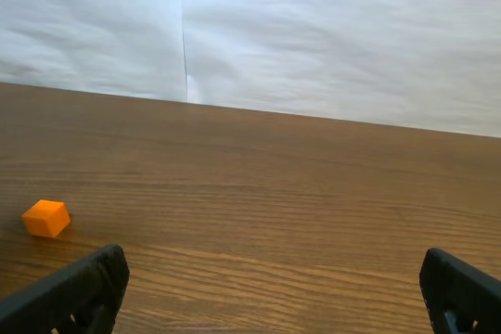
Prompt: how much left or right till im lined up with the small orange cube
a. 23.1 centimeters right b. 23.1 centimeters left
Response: b

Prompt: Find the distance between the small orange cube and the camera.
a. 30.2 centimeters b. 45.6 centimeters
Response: a

